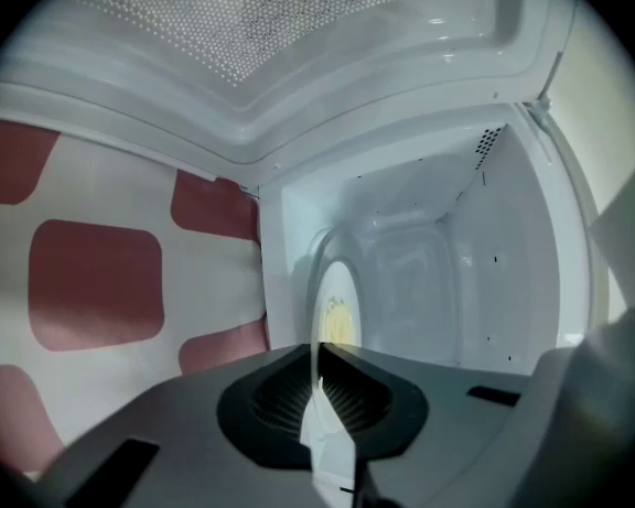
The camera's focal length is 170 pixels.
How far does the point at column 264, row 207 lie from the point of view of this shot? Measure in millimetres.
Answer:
Looks like 141 millimetres.
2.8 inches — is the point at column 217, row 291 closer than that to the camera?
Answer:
no
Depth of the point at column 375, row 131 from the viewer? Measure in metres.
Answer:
I'd estimate 0.089 metres.
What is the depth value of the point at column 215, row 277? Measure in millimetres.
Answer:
Looks like 118 millimetres.
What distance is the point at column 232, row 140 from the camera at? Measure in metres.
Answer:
Roughly 0.086 metres from the viewpoint.
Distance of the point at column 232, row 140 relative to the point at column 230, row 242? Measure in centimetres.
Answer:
8.2 centimetres
